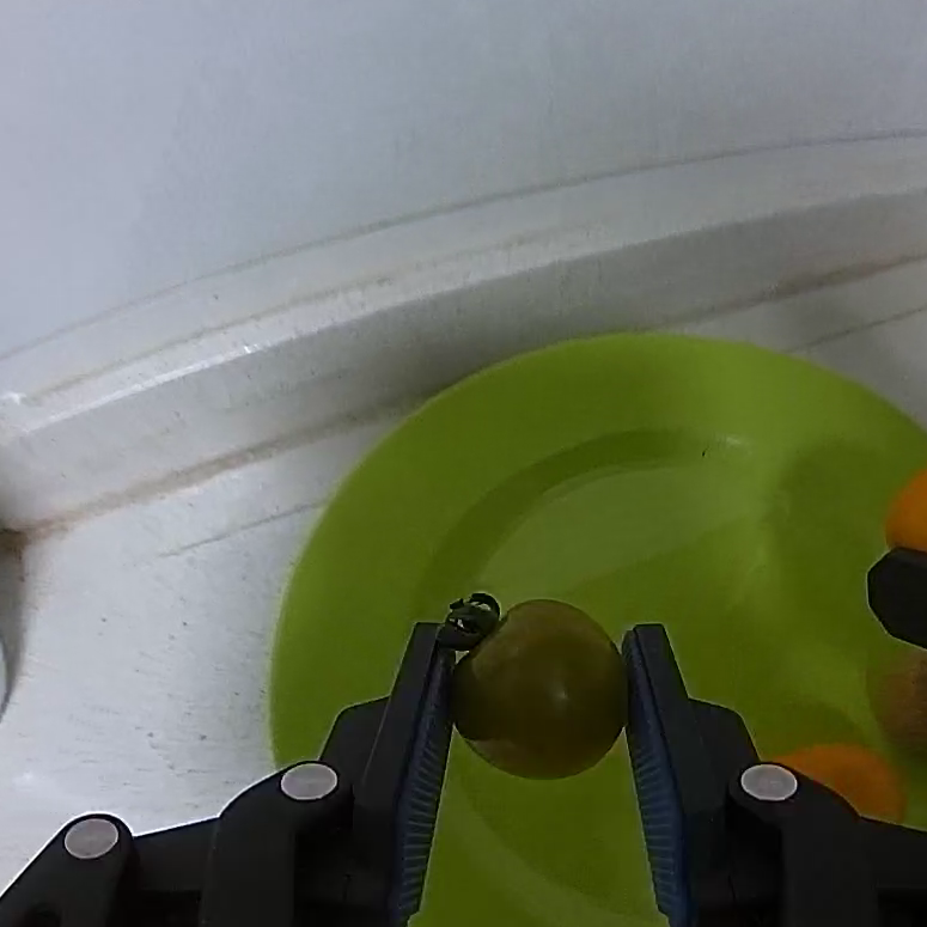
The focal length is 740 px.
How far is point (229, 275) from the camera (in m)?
0.197
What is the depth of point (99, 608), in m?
0.198
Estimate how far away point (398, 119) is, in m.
0.183
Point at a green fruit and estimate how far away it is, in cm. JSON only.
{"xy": [542, 690], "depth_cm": 9.8}
